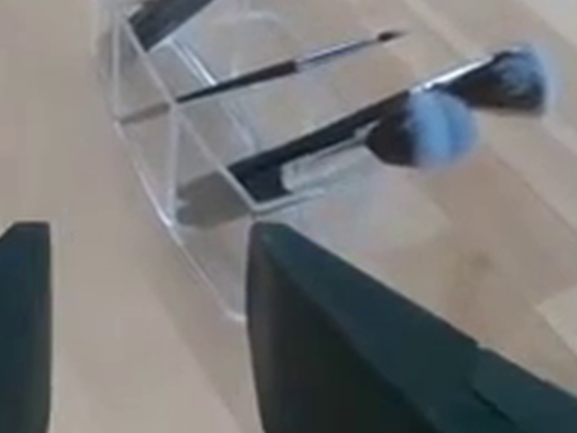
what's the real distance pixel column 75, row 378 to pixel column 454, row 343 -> 13.0 in
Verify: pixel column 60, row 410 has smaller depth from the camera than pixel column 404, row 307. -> no
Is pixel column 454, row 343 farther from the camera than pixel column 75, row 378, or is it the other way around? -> pixel column 75, row 378
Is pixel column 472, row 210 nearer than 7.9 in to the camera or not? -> no
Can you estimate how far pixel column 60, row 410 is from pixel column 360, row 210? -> 6.7 in
